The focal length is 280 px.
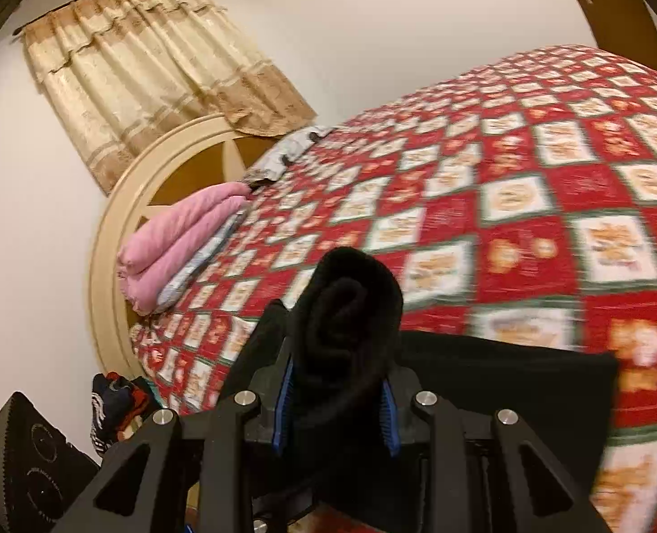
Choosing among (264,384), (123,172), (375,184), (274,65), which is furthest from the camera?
(274,65)

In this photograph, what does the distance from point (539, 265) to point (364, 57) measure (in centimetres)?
224.4

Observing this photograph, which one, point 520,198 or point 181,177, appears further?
point 181,177

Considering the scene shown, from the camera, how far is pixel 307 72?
75.74 inches

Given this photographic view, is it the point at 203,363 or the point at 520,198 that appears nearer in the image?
the point at 520,198

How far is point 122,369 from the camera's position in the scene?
87.3cm

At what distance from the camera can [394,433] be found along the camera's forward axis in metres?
0.064

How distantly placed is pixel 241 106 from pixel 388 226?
1.551 metres

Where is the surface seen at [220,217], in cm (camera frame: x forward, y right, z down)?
(90.6, -37.7, -17.1)

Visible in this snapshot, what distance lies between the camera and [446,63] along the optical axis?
151.0 cm

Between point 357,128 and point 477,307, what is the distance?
1.101 metres

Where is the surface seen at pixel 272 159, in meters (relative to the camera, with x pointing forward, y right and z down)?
(1.193, -0.259, -0.494)

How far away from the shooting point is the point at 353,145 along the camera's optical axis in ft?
2.853

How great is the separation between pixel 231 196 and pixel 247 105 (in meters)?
0.926

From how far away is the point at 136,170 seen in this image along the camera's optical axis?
39.36 inches

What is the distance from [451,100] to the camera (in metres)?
0.686

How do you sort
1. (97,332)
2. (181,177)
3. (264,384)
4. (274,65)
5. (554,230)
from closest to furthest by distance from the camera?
(264,384)
(554,230)
(97,332)
(181,177)
(274,65)

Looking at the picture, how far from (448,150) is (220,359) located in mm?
540

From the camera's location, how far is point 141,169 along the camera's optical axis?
1.017 metres

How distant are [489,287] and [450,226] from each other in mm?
114

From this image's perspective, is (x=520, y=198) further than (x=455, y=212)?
No

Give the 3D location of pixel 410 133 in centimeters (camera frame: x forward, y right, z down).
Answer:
(64.4, 21.1, -34.8)

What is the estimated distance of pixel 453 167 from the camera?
0.397 m
